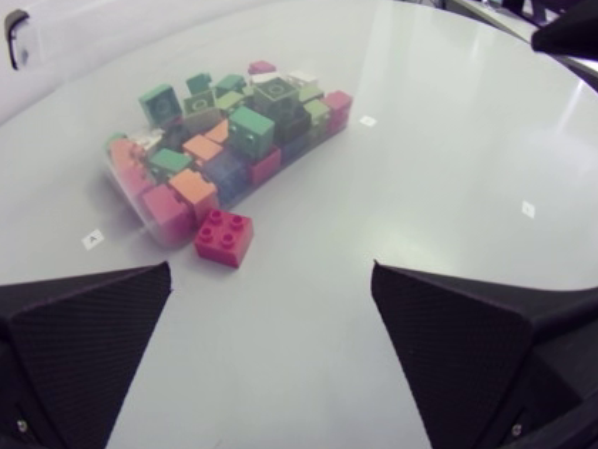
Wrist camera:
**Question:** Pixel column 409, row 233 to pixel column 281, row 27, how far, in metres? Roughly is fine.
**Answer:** My estimate is 0.17 metres.

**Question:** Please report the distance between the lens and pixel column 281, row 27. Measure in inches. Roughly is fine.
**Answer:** Maybe 6 inches.

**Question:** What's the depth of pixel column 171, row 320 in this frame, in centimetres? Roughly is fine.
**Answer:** Estimated at 19 centimetres.

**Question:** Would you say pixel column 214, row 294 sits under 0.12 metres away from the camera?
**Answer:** nope

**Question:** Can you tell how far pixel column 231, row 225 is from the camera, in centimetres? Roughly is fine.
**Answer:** The depth is 22 centimetres.

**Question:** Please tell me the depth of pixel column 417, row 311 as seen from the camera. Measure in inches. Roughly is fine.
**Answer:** I'd say 3 inches.

